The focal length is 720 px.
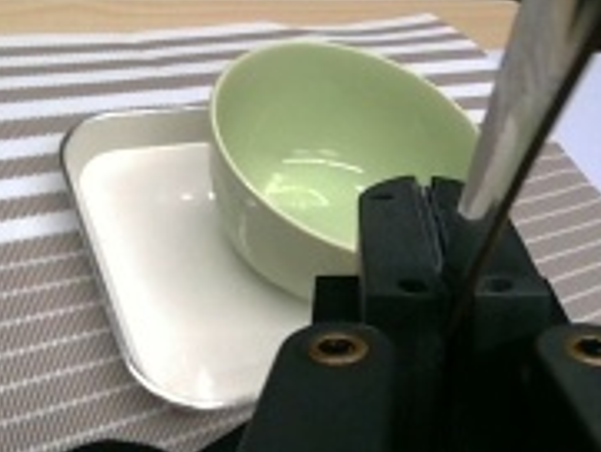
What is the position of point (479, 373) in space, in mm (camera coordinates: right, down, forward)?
(21, 17, 83)

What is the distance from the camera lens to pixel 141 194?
324 mm

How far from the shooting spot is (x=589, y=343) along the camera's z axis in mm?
76

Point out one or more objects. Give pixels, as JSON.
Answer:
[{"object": "spoon handle", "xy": [569, 11]}]

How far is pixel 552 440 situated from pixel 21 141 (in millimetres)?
305

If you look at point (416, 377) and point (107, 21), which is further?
point (107, 21)

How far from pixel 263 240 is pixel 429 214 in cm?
16.1

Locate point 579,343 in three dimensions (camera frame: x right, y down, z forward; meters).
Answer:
(0.030, 0.013, 0.076)

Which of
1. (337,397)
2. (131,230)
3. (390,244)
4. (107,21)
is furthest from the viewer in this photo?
(107,21)

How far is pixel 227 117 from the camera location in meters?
0.295

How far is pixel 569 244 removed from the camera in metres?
0.381

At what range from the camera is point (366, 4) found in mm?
525

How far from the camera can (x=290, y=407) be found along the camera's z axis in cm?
6.7

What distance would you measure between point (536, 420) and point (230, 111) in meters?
0.236

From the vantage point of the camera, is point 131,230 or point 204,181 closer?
point 131,230

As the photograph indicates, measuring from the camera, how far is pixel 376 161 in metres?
0.344

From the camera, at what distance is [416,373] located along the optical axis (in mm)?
83

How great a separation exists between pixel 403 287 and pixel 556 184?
1.163ft
